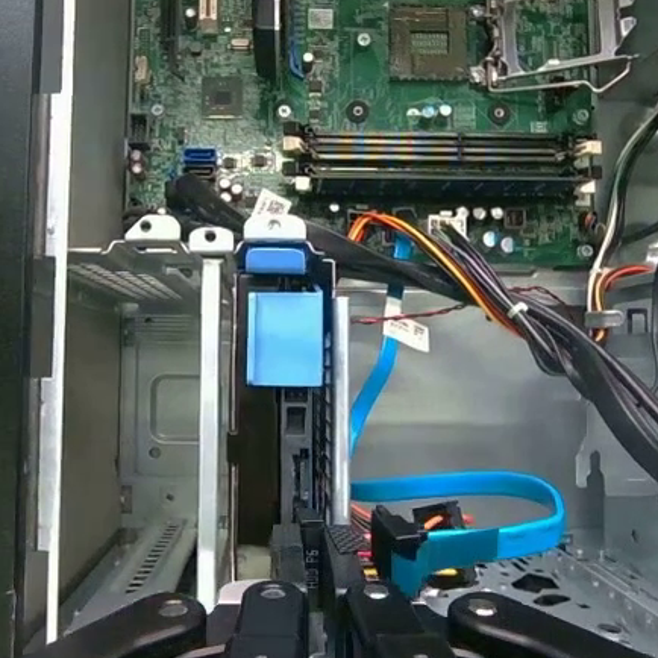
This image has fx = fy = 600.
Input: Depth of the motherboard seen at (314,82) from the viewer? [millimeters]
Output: about 315 mm
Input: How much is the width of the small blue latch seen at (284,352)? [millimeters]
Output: about 21 mm
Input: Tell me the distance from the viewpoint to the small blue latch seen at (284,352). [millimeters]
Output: about 167 mm
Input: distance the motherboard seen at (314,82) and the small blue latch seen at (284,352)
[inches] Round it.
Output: about 8 in
